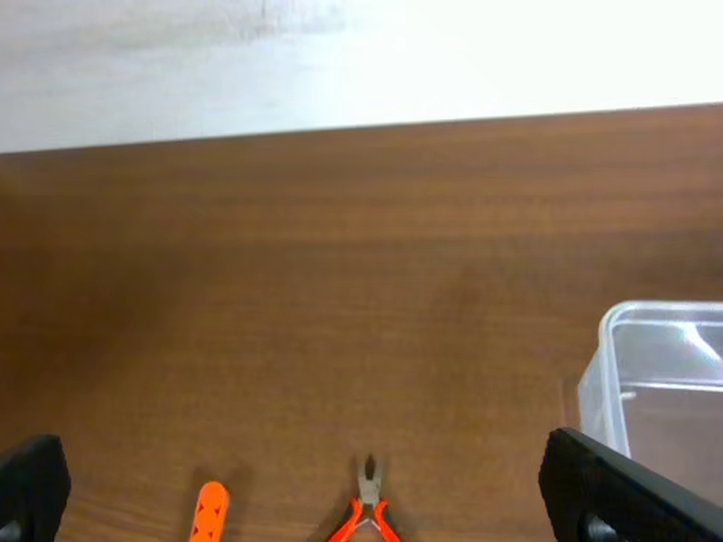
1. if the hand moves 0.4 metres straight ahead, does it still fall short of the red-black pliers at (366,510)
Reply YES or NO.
NO
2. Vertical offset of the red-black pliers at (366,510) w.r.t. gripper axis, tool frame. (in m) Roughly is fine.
The gripper's vertical error to the red-black pliers at (366,510), expressed in its own frame, is 0.22 metres down.
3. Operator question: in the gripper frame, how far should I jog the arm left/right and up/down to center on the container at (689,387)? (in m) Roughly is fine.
To center the container at (689,387) on the tool axis, the gripper moves 0.27 metres right and 0.15 metres down.
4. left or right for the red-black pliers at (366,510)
From the hand's current position, the red-black pliers at (366,510) are to the right.
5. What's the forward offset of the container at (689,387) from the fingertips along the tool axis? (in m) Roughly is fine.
The axial distance from the jaws to the container at (689,387) is 0.21 metres.
